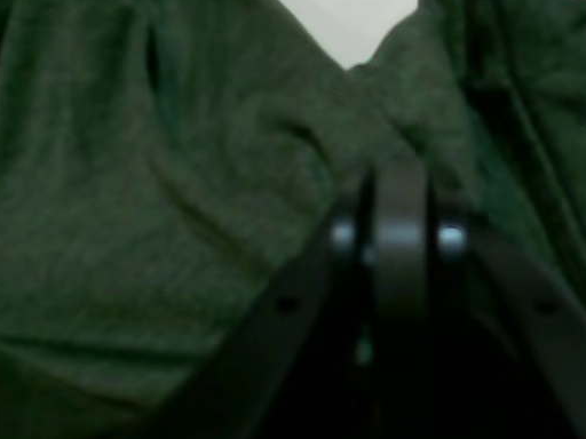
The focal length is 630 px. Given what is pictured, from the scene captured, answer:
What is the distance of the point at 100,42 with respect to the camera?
0.185 m

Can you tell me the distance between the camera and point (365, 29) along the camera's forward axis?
0.514 ft

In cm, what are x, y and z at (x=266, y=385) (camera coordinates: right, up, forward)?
(-0.3, -1.9, 7.2)

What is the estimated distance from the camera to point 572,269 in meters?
0.119

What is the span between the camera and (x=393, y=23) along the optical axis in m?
0.154

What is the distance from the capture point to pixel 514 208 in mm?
119

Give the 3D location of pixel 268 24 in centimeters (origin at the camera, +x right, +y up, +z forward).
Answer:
(-0.5, 4.9, 16.3)

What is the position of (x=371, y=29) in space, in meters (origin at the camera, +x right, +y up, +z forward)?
(0.020, 0.047, 0.156)

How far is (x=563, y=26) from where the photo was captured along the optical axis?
127 mm

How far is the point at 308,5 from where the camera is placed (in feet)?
0.545

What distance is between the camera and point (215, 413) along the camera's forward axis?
0.068 meters

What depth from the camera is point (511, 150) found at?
0.396 feet
